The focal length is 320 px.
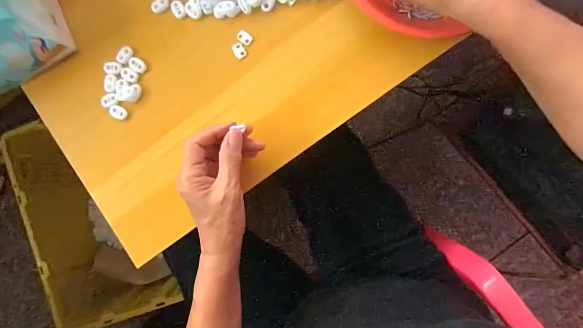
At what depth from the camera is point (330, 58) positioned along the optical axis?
38.8cm

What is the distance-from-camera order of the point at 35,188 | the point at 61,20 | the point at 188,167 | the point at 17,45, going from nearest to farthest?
the point at 188,167
the point at 17,45
the point at 61,20
the point at 35,188

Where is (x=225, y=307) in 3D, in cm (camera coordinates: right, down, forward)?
(-6.9, 14.8, 32.5)

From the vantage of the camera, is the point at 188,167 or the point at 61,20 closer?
the point at 188,167

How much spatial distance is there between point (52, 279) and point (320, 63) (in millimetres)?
763

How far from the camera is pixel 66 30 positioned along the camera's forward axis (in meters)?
0.374

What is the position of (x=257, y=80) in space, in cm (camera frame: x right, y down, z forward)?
(-4.2, -10.2, 38.5)

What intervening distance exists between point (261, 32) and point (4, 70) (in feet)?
1.007

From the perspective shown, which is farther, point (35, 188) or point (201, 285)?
point (35, 188)

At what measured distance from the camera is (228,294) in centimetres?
32.7

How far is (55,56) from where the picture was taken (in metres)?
0.362

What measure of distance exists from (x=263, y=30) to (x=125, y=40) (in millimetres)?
173

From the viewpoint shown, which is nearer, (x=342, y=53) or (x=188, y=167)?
(x=188, y=167)

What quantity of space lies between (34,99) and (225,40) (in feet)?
0.819

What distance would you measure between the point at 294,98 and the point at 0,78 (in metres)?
0.353

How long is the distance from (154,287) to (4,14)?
2.131ft

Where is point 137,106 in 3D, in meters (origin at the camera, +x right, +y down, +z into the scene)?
(-0.190, -0.071, 0.379)

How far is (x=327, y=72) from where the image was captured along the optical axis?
392 millimetres

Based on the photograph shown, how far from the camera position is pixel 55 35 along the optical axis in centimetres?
35.8

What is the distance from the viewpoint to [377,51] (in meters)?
0.381

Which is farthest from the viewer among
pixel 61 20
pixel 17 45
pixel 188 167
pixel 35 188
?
pixel 35 188

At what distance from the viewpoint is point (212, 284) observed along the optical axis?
12.42 inches

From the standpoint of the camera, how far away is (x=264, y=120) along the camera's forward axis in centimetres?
39.4
